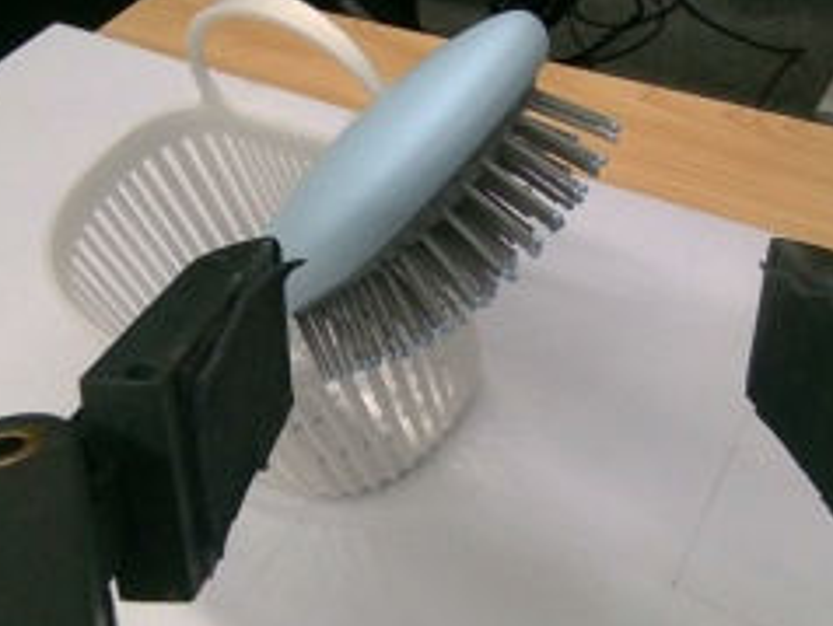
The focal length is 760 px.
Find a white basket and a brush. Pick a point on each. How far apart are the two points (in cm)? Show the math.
White basket: at (180, 194), depth ≈ 28.8 cm
Brush: at (439, 183), depth ≈ 12.6 cm
Offset across the image ≈ 10.4 cm
Depth offset = 28.8 − 12.6 = 16.2 cm
Distance = √(offset across the image² + depth offset²) = √(10.4² + 16.2²) = 19.3 cm
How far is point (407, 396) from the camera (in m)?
0.237
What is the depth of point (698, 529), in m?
0.243
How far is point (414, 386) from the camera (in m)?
0.238
